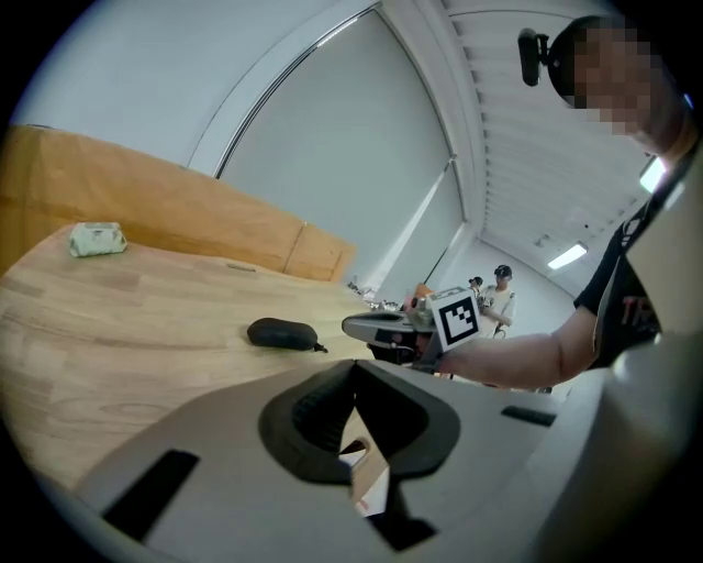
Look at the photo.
[request] depth of the case at (282, 332)
Measure in inches. Format: JSON
[reply] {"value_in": 13.1}
[request] depth of the surface at (356, 287)
Measure in inches. Format: JSON
[reply] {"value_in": 66.4}
[request] depth of the surface at (452, 150)
Measure in inches. Format: JSON
[reply] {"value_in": 62.1}
[request] depth of the surface at (334, 205)
Measure in inches. Format: JSON
[reply] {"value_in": 42.6}
[request] depth of the surface at (270, 220)
Measure in inches. Format: JSON
[reply] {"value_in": 25.0}
